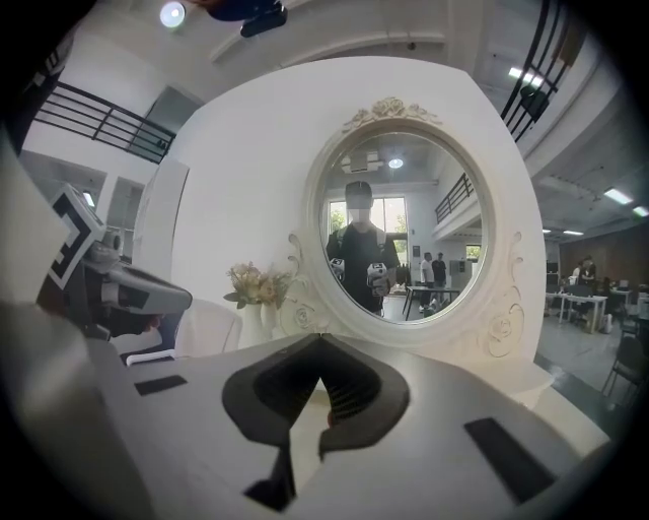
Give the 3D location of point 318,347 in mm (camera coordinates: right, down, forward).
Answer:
(-3, 63, 98)

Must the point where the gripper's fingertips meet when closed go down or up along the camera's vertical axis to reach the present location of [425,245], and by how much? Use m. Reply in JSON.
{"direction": "up", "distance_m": 0.083}

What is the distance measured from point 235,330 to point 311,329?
33.0 centimetres

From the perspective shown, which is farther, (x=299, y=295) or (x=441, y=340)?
(x=299, y=295)

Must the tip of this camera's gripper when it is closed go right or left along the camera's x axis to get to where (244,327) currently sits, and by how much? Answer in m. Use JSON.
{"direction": "left", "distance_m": 0.237}

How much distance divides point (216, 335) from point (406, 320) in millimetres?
677

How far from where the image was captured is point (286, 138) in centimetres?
49.8

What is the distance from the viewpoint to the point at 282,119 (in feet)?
1.73

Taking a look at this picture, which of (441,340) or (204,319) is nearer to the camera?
(441,340)

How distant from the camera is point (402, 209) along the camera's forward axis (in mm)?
362

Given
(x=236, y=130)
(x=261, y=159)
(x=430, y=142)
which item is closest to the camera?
(x=430, y=142)

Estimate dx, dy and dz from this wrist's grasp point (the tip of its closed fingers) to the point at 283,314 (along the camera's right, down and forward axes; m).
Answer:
(-0.110, 0.112, 0.314)

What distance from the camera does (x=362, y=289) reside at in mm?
373

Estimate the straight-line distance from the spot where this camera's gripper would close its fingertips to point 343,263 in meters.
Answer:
0.29

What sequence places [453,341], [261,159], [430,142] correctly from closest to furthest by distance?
[453,341] < [430,142] < [261,159]

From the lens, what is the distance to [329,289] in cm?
36.8

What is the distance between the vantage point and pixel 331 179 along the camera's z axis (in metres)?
0.42

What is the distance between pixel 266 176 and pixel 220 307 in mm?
587

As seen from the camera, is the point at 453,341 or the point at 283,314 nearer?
the point at 453,341

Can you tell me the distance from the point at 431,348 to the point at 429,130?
0.58 m

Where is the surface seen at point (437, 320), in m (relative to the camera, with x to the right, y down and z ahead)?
(0.264, 0.146, 0.292)

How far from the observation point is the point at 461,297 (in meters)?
0.28

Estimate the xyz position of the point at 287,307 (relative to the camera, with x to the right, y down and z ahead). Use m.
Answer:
(-0.104, 0.142, 0.419)

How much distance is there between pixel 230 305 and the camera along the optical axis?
22.27 inches

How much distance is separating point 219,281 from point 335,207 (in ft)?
1.91

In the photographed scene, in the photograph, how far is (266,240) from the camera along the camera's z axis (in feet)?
1.60

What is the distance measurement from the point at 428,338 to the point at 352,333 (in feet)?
0.58
